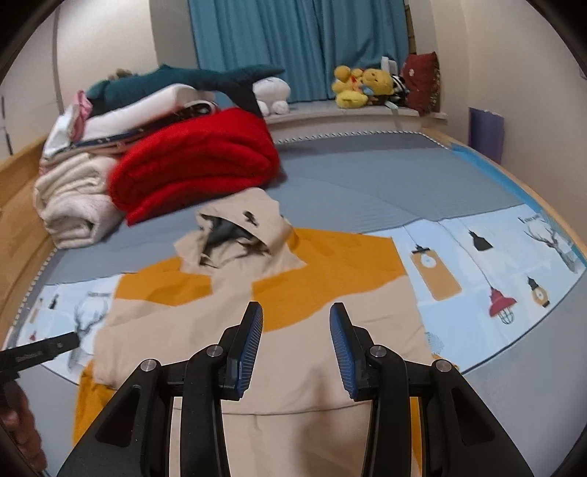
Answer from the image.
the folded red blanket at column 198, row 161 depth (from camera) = 560 millimeters
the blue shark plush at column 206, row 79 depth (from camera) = 588 millimeters
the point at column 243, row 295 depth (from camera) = 349 millimeters
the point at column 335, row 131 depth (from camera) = 1014 millimeters
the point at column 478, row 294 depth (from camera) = 284 millimeters
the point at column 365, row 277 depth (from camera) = 346 millimeters
